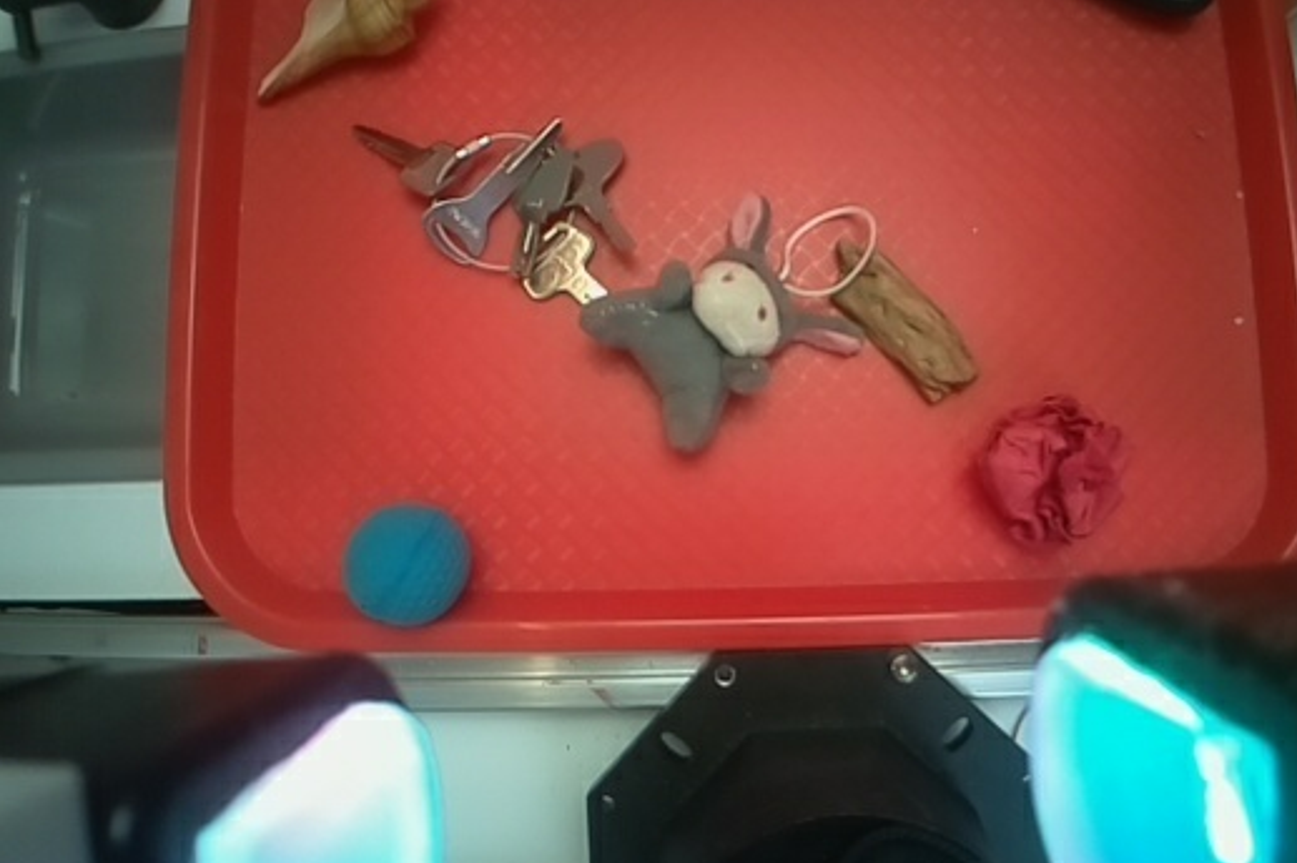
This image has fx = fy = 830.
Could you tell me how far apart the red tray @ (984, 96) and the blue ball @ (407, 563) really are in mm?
Close to 270 mm.
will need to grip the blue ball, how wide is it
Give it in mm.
I'd say 42 mm.
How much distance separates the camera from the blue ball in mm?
Looks like 274 mm.
